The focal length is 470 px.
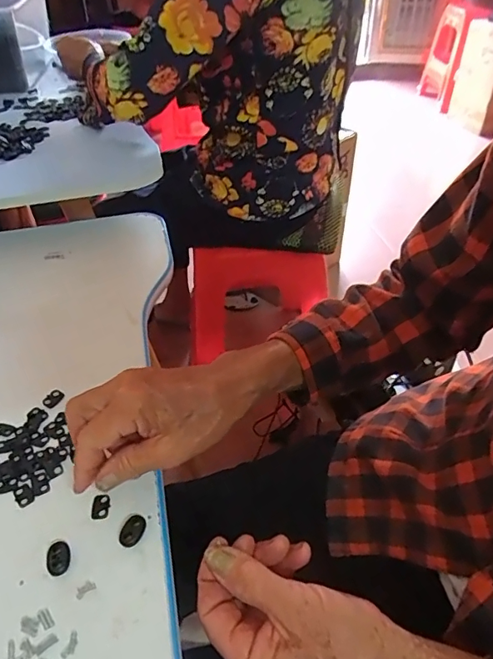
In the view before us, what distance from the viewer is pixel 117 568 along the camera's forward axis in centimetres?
31.5

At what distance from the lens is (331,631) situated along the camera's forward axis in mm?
259

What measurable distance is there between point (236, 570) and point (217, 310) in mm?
743

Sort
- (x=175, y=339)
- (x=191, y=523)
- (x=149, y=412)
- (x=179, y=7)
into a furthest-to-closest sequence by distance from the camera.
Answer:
(x=175, y=339) → (x=179, y=7) → (x=191, y=523) → (x=149, y=412)

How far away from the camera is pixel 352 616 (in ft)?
0.872

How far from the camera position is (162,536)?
12.90 inches

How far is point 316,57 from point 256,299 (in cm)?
91.0

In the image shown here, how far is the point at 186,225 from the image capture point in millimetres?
843

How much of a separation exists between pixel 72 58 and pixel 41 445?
75.9cm

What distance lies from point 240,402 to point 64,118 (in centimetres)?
73.1

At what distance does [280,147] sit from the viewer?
2.543 feet

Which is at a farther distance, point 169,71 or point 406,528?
point 169,71

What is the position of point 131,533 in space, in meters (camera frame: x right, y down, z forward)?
(-0.079, 0.140, 0.327)

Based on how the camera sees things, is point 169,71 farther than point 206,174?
No

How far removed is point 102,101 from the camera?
2.208 ft

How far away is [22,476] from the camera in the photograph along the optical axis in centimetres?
36.6

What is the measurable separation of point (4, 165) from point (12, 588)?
558mm

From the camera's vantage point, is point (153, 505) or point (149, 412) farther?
point (153, 505)

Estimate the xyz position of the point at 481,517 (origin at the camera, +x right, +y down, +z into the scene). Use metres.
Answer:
(0.175, 0.139, 0.352)

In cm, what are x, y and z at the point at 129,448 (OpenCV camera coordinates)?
(-8.3, 8.4, 33.5)

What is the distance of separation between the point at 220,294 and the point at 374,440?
582mm

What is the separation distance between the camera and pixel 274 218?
867mm

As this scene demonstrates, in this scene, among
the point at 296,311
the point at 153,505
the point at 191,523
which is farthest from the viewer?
the point at 296,311
